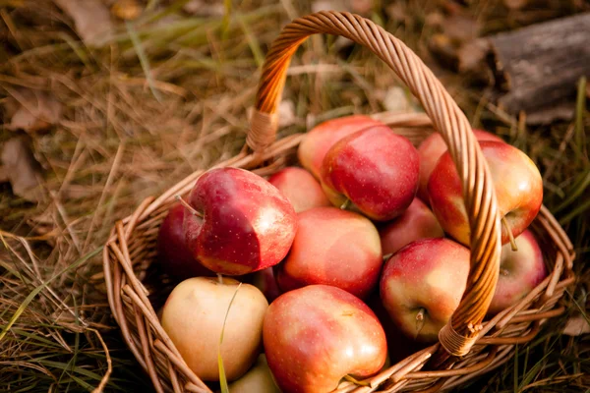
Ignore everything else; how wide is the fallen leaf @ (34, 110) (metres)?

I'd say 0.037 metres.

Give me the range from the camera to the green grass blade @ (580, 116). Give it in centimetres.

Maybe 63.9 centimetres.

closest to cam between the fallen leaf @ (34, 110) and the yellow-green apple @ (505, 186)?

The yellow-green apple sits closer.

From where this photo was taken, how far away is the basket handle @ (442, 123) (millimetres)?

Around 409 millimetres.

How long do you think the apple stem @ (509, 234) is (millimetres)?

It measures roughly 23 millimetres.

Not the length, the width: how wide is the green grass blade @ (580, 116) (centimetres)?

Roughly 0.7 centimetres.

